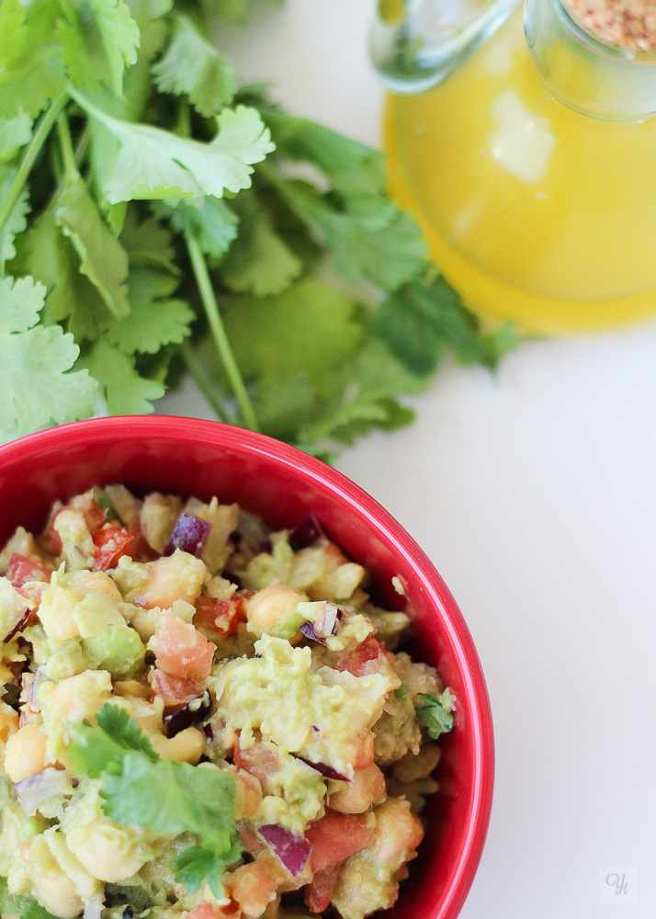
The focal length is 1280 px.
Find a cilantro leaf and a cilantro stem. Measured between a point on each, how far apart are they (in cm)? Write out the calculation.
Cilantro leaf: at (184, 158), depth ≈ 24.3 cm
Cilantro stem: at (220, 330), depth ≈ 27.8 cm
Gap in the image plane ≈ 2.9 cm
Depth gap = 27.8 - 24.3 = 3.5 cm
Straight-line distance = sqrt(gap in the image plane^2 + depth gap^2) = sqrt(2.9^2 + 3.5^2) = 4.5 cm
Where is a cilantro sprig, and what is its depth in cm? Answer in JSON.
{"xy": [159, 793], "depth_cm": 20.2}
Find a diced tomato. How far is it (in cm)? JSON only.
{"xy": [336, 838], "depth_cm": 22.0}
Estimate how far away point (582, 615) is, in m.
0.290
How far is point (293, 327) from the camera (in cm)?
29.6
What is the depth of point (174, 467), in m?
0.250
